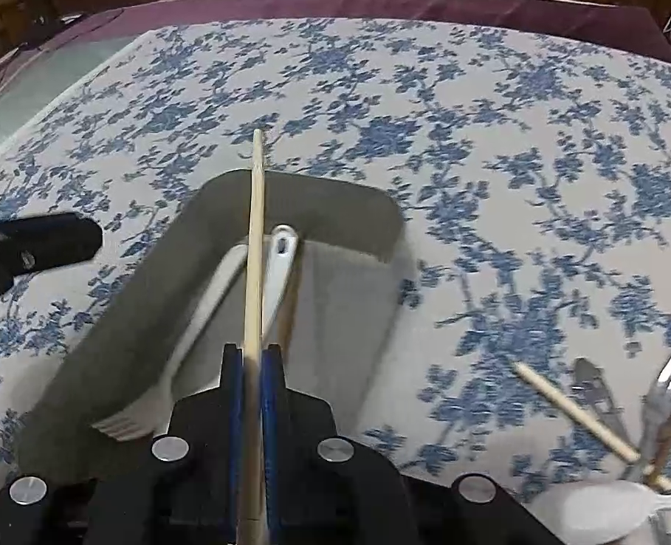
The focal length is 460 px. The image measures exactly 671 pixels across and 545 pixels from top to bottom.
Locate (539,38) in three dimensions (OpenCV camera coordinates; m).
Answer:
(0.266, -0.277, 0.469)

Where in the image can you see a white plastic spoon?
[615,506]

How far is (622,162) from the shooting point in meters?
0.31

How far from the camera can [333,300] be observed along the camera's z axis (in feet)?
0.85

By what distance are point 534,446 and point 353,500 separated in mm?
161

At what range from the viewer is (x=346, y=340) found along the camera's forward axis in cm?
24.2

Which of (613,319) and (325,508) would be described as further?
(613,319)

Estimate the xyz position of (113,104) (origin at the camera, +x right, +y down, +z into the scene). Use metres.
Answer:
(-0.267, -0.207, 0.482)

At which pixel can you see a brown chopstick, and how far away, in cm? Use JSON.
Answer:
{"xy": [287, 318], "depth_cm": 25.4}

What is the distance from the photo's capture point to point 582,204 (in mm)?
290

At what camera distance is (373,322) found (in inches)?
9.77

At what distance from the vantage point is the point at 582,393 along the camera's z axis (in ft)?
0.68

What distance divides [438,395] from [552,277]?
0.10 meters

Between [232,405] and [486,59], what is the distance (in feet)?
1.54

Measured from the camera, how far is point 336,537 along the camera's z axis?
7.0cm

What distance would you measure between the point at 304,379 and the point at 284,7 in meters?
0.99

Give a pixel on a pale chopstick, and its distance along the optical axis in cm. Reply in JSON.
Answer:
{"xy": [255, 230], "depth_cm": 17.4}

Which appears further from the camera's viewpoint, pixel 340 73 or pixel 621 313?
pixel 340 73

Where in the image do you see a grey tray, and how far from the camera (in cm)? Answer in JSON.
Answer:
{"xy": [327, 208], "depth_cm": 26.2}

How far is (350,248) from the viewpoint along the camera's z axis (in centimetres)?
27.9

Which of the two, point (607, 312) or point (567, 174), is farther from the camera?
point (567, 174)

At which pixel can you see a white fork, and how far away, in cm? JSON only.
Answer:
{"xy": [186, 333], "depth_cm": 25.2}
